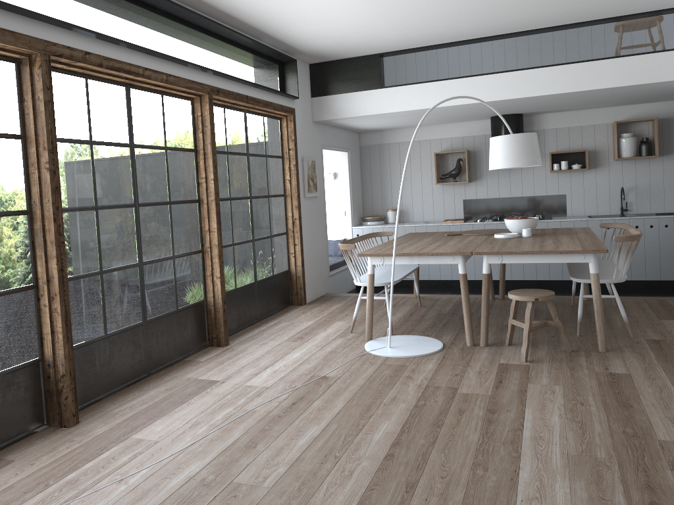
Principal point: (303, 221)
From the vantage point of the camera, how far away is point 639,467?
2.54 metres

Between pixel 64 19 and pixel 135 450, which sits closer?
pixel 135 450

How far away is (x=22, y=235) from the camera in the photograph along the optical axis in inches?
130

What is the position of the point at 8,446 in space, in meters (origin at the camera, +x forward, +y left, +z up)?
(3.18, 1.61, -1.23)

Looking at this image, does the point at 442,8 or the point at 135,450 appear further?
the point at 442,8

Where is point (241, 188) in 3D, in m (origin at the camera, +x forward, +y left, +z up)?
(5.70, 0.61, 0.32)

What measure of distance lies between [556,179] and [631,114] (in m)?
1.20

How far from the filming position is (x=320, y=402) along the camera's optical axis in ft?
11.6

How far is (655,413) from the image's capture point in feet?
10.1

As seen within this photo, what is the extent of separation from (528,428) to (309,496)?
49.8 inches

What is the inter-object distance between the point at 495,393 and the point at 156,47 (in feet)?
11.3

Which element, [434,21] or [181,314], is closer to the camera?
[181,314]

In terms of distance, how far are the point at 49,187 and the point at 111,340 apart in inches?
47.1

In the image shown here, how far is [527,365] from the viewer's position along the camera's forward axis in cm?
402

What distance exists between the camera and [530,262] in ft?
14.4

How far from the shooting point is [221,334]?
16.5 feet

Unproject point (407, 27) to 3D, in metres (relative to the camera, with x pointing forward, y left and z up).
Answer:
(5.71, -1.01, 1.91)

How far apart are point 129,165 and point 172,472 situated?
7.33 feet

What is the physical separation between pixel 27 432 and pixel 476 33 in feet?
17.7

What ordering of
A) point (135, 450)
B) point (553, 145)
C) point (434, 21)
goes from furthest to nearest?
1. point (553, 145)
2. point (434, 21)
3. point (135, 450)

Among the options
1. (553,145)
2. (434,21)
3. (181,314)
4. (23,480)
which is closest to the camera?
(23,480)

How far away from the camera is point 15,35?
314 cm

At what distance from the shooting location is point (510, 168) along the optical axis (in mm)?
5434
